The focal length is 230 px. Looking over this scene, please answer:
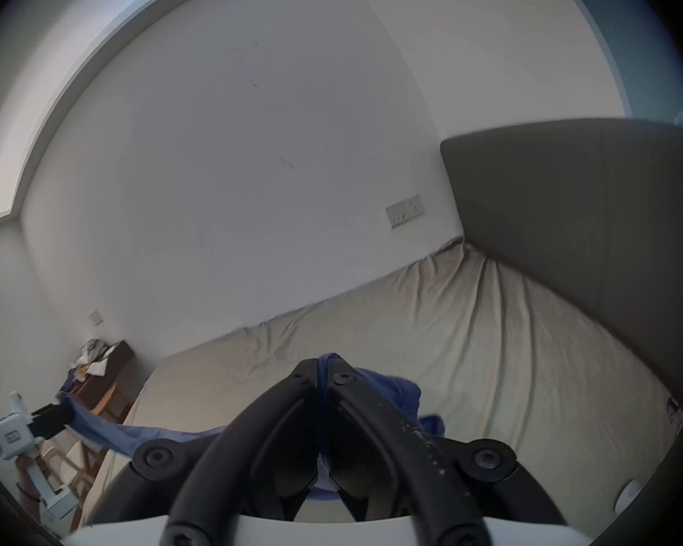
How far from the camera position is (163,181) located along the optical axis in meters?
0.82

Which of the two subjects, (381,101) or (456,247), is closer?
(381,101)

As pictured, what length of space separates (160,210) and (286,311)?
2.715ft

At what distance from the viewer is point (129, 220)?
2.837ft

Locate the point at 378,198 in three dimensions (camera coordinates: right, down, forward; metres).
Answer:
(0.162, -0.320, 0.965)

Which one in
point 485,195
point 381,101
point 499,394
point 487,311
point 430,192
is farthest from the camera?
point 430,192

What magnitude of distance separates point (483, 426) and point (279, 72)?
1.34m

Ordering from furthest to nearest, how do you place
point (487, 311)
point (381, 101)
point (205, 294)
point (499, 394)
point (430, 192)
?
point (205, 294) > point (430, 192) > point (381, 101) > point (487, 311) > point (499, 394)

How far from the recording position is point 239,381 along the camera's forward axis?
0.79m

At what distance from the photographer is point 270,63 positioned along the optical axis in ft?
2.24

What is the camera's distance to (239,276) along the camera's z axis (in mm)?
1048

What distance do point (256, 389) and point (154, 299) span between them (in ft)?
2.93

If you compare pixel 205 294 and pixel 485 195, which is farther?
pixel 205 294

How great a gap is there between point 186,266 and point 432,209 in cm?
124.1

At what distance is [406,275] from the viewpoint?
1007 mm

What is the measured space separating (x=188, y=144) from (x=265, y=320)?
0.95m

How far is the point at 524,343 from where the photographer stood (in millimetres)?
462

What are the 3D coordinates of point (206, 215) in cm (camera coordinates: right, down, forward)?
(-61.7, -26.0, 91.9)

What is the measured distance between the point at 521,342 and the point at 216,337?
4.578 feet

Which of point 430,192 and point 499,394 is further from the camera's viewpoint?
point 430,192

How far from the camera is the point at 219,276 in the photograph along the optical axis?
1.04 metres

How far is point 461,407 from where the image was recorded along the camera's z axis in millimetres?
423

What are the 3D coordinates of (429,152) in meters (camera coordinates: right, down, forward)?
(0.399, -0.532, 0.895)
